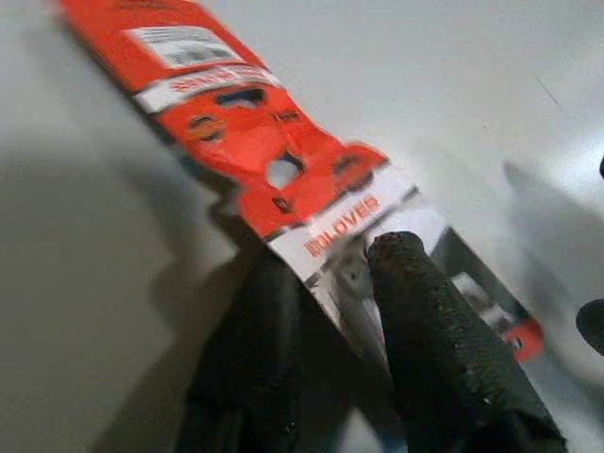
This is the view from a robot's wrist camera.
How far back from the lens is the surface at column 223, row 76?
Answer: approx. 10.8 cm
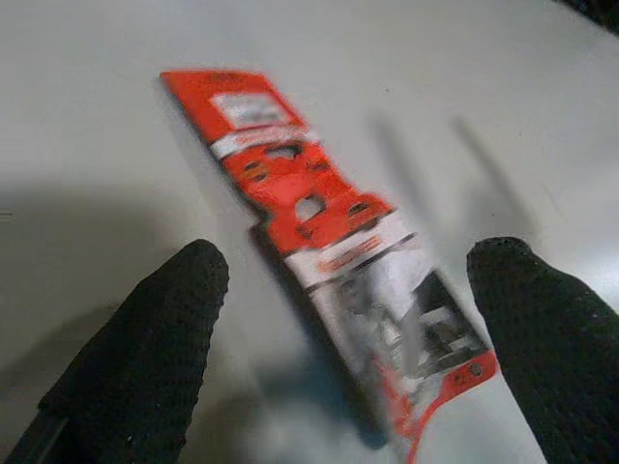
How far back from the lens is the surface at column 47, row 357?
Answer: approx. 8.7 cm
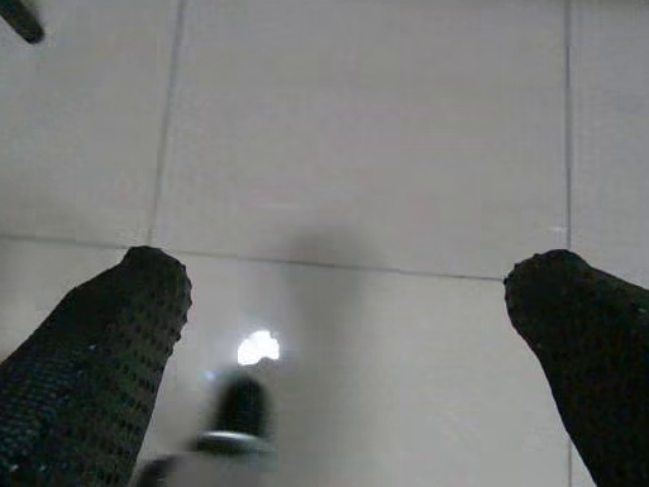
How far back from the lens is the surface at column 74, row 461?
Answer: approx. 6.2 cm
